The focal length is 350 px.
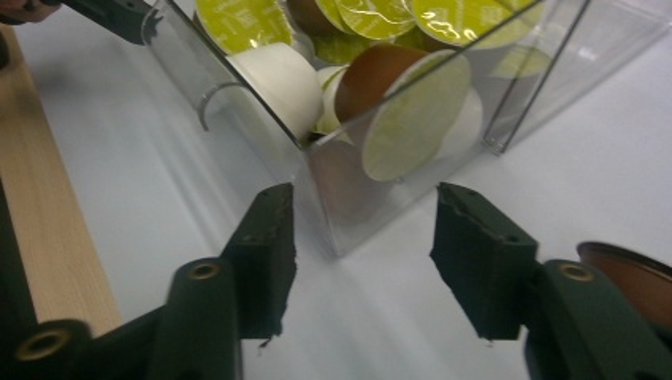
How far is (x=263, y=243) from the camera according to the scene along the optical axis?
71mm

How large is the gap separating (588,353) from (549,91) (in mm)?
228

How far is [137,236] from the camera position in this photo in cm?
19.4

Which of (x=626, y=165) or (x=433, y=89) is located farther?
(x=626, y=165)

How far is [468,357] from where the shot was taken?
152 mm

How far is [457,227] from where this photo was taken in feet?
0.287

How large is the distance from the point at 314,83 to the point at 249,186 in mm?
88

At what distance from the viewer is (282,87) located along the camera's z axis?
0.439 ft

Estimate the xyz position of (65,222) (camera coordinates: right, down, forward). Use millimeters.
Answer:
(-161, 19, 204)

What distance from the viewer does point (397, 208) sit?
0.187 metres

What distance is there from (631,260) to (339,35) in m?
0.167

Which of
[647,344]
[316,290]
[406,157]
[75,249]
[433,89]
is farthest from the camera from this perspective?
[75,249]

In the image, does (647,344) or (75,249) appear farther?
(75,249)

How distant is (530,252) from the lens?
7.1 centimetres

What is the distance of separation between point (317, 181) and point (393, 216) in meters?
0.085

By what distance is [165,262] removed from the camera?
0.185m

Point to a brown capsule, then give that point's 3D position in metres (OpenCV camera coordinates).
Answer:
(634, 277), at (0.109, 0.032, 0.124)

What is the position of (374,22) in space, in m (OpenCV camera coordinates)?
(0.021, -0.088, 0.180)
